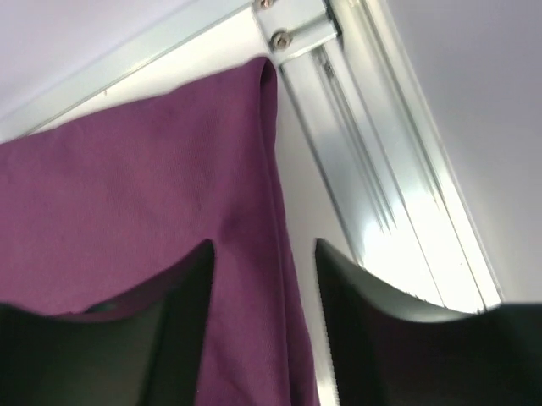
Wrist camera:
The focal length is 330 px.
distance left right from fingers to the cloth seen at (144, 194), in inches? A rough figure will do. About 3in left.
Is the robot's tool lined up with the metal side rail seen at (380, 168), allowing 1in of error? No.
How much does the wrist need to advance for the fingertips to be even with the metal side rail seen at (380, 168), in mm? 65mm more.
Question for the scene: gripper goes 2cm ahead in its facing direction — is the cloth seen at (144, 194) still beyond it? Yes.
